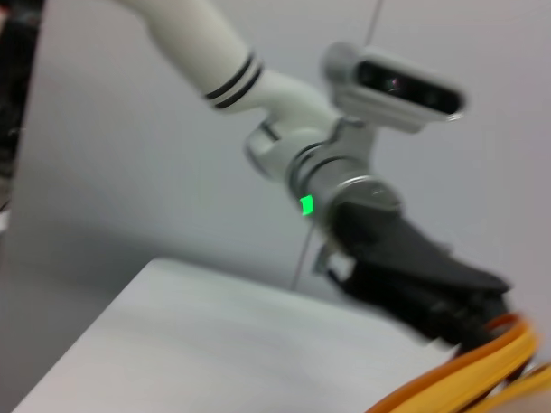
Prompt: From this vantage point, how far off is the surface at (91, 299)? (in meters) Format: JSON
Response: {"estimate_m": 0.783}

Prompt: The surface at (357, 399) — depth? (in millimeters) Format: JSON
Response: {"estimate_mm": 539}

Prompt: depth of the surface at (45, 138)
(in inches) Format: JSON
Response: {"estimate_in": 28.5}

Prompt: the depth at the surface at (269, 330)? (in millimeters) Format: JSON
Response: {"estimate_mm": 635}

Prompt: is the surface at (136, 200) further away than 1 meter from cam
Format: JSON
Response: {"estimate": false}

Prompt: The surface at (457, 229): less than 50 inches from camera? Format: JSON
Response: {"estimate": true}

